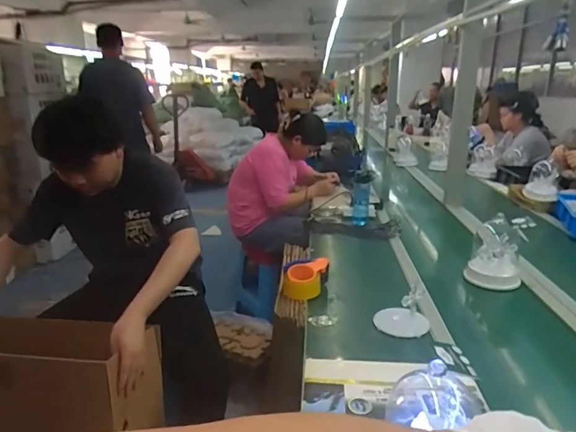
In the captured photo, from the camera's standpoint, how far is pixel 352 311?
1.111 m

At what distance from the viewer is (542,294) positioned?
1.222 m

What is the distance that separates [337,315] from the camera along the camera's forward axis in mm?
1105

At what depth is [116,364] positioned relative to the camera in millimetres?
1009

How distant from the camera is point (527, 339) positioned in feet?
4.035

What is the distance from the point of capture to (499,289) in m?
1.273

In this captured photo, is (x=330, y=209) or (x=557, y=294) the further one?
(x=330, y=209)

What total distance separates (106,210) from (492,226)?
1.181 meters

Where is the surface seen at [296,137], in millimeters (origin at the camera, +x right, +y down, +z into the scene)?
(41, -387, 2123)

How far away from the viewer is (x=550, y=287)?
119.5cm

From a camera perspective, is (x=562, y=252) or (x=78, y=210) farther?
(x=562, y=252)

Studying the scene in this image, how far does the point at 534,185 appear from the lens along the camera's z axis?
2111 millimetres

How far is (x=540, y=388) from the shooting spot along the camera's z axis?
1186 millimetres

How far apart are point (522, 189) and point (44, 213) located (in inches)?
83.15

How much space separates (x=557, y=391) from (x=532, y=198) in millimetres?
1242

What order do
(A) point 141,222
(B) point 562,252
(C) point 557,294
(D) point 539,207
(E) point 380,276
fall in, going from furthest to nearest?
(D) point 539,207 > (B) point 562,252 > (E) point 380,276 > (A) point 141,222 > (C) point 557,294

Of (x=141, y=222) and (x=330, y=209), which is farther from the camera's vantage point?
(x=330, y=209)

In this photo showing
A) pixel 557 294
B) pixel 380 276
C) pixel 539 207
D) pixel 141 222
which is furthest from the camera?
pixel 539 207

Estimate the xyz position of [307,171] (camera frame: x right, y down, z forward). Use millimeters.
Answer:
(108, -246, 2386)

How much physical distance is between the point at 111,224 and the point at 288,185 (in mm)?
1033

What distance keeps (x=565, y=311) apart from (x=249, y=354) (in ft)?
3.519

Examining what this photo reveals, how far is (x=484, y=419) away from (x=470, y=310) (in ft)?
3.157

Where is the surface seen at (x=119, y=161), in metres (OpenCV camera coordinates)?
(-0.501, -0.163, 1.278)
